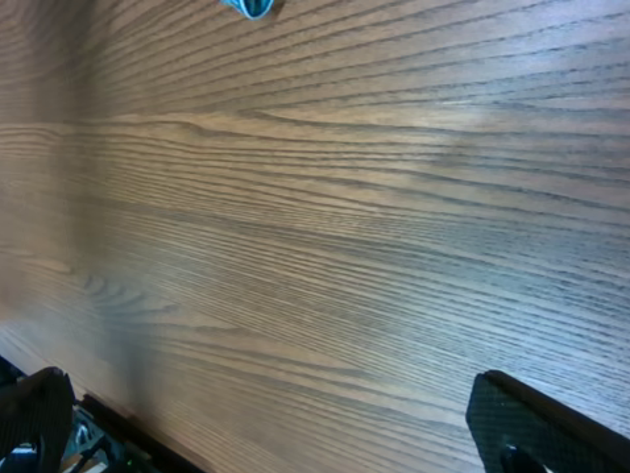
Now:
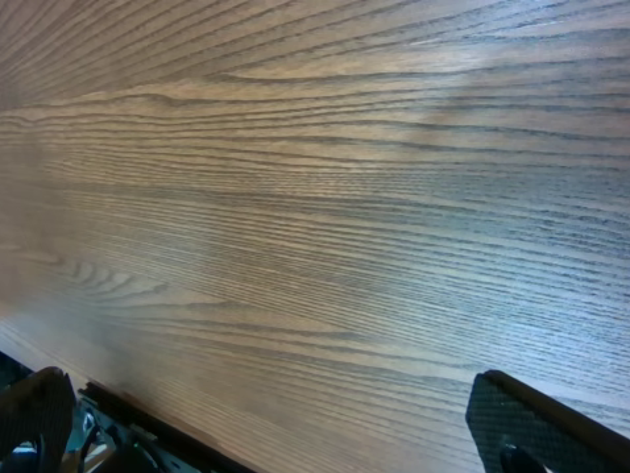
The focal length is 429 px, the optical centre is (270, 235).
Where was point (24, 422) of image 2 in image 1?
on the gripper
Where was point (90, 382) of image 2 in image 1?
[87, 394]
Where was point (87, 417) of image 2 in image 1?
[81, 429]
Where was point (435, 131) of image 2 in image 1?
[459, 185]
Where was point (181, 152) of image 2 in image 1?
[207, 179]
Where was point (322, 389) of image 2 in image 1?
[325, 423]
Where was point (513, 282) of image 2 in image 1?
[526, 337]
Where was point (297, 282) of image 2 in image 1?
[310, 316]
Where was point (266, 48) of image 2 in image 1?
[302, 91]
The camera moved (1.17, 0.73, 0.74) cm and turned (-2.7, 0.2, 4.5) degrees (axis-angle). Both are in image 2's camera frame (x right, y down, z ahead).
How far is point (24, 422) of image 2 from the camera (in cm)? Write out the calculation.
Match in image 1: it moves with the camera, so can't triangulate
Estimated depth: about 7.7 cm
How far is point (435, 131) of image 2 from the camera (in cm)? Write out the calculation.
Match in image 1: (459, 185)
Lens distortion: small
Corrected for the turn = (459, 185) rotated by (2.7, -0.2, -4.5) degrees = (453, 150)
Parallax in y = 150 - 131 = 19 px
Pixels from centre = 150 - 235 = -85 px
Depth = (focal length * move down - pixels from centre * move ahead) / parallax = (429 * 0.73 - (-85) * 0.74) / 19 = (313.17 - (-62.9)) / 19 = 376.07 / 19 = 19.8 cm
